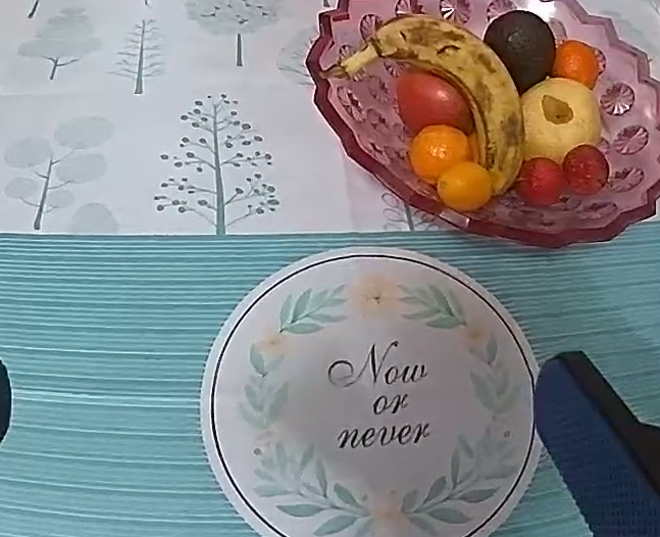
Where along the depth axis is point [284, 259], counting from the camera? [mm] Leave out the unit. 405
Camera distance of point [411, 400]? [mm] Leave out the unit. 366
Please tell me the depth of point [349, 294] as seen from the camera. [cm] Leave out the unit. 39.7
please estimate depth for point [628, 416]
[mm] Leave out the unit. 93
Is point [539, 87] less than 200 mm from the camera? Nope
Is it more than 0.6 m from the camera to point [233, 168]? Nope
